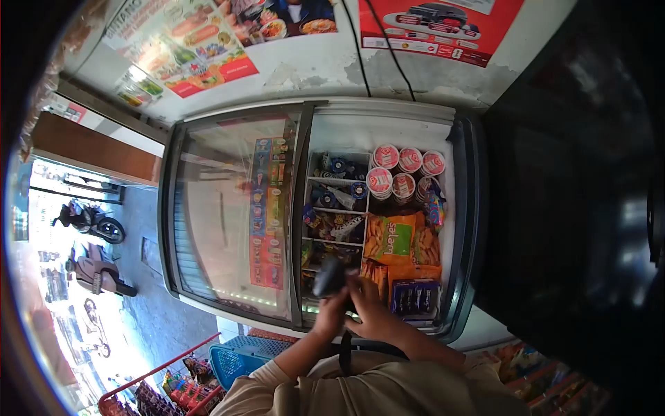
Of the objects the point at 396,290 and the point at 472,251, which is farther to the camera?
the point at 396,290

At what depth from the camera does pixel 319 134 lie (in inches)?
24.44

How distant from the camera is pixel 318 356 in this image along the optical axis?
1.236ft

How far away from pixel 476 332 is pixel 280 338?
122.1cm

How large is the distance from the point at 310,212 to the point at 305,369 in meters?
0.443

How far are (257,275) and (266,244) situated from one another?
3.64 inches

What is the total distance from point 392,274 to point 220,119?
78.4 centimetres

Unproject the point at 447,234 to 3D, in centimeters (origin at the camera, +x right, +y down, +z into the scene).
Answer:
(30.6, 5.5, 53.6)

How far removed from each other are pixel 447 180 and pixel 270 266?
1.765 feet

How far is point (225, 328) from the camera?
4.383 ft

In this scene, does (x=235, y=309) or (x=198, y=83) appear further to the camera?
(x=235, y=309)

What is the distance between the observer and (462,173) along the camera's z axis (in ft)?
1.573

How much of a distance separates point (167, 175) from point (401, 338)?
82.9 cm

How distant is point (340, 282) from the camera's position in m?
0.399

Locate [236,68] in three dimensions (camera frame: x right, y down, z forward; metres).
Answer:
(-0.252, -0.360, 0.390)

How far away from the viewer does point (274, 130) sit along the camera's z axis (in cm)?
83.7

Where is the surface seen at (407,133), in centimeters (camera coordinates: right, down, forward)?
(19.8, -23.1, 55.7)

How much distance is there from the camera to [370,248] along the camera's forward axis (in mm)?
622

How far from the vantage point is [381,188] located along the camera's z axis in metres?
0.590

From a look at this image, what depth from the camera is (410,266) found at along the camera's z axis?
581mm

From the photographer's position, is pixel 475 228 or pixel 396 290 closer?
pixel 475 228
